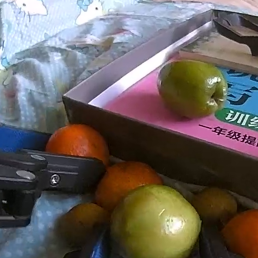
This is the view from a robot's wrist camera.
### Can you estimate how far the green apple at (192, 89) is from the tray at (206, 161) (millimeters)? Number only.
63

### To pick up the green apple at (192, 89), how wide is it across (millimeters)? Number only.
48

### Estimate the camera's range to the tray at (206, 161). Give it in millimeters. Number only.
132

